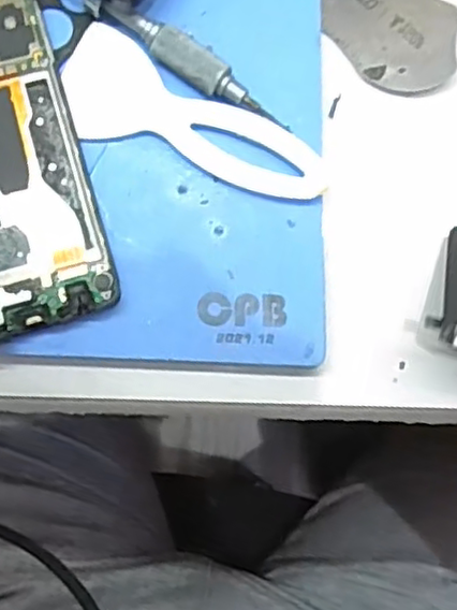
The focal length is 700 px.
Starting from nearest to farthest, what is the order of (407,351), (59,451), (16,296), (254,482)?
(16,296) < (407,351) < (59,451) < (254,482)

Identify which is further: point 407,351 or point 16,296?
point 407,351

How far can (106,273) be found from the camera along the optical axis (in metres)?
0.284

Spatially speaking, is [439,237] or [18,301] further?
[439,237]

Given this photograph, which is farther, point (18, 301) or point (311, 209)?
point (311, 209)

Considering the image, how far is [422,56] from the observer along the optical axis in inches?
12.94

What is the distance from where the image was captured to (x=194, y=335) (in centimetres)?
29.2

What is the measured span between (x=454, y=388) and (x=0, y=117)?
0.739 feet

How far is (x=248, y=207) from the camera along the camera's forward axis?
304 millimetres

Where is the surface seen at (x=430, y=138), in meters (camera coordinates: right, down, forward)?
(0.092, -0.076, 0.325)

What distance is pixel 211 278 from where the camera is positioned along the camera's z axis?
0.297 metres

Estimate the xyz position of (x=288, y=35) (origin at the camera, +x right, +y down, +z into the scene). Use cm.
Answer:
(2.8, -12.5, 32.5)

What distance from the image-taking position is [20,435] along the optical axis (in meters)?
0.458

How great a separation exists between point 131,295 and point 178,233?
0.034m

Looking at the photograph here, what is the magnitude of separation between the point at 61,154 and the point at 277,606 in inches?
12.13

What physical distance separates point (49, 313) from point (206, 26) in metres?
0.152

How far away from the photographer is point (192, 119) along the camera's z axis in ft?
1.004

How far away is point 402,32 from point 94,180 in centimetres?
16.1

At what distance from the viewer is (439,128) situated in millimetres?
326

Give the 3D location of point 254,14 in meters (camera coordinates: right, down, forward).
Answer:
(0.012, -0.136, 0.325)

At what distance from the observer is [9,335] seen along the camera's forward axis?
27.6 cm

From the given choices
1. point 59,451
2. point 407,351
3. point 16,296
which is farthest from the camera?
point 59,451

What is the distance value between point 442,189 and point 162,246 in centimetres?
12.8
